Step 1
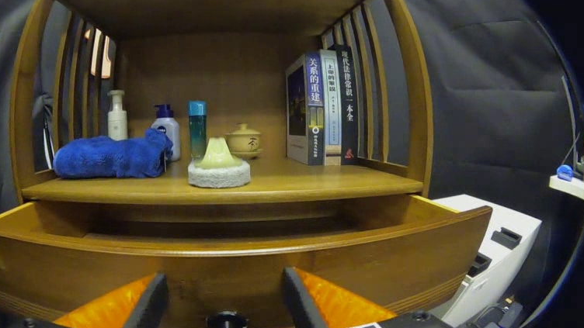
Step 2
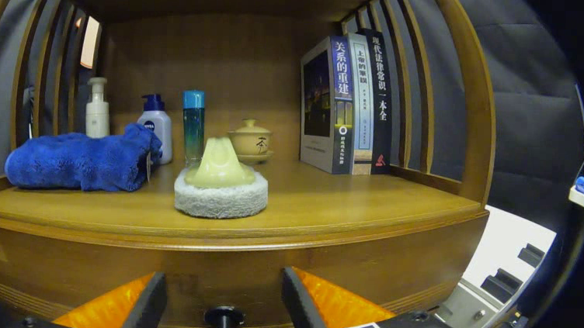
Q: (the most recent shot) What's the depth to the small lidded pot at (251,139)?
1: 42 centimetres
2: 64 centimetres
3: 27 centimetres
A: 1
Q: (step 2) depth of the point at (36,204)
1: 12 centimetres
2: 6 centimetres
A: 1
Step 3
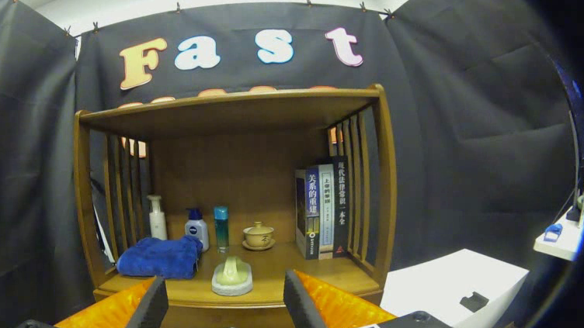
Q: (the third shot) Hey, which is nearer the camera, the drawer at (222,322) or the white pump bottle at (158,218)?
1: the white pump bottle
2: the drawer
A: 2
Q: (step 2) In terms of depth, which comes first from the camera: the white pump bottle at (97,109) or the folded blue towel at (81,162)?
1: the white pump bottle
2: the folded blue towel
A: 2
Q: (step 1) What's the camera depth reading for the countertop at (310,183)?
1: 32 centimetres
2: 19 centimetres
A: 1
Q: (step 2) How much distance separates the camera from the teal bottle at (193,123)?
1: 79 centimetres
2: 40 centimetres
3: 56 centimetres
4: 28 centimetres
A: 2
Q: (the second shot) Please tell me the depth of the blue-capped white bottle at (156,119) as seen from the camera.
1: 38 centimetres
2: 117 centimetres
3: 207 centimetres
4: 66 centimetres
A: 1
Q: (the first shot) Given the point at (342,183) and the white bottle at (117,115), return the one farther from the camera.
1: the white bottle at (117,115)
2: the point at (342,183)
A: 1
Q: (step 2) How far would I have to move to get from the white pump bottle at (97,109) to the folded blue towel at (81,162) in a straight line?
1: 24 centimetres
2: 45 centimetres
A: 1
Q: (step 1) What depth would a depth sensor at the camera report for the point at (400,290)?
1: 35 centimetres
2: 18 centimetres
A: 2
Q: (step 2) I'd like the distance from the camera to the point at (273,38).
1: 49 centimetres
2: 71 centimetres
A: 1
